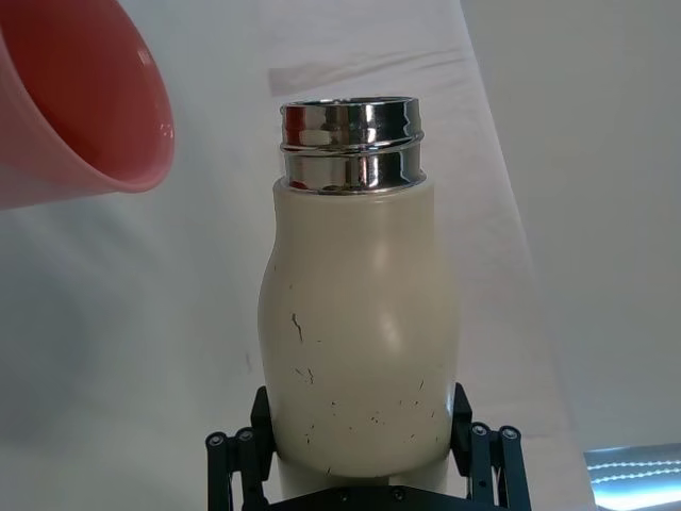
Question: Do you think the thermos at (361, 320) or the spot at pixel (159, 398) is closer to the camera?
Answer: the thermos at (361, 320)

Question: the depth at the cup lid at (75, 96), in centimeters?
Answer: 15.3 cm

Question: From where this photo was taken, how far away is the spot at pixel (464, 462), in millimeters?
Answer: 149 mm

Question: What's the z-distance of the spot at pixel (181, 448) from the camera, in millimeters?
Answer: 249 mm

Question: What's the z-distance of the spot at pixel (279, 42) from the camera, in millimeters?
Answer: 689 mm

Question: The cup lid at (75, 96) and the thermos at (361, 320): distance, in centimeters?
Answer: 13.4 cm

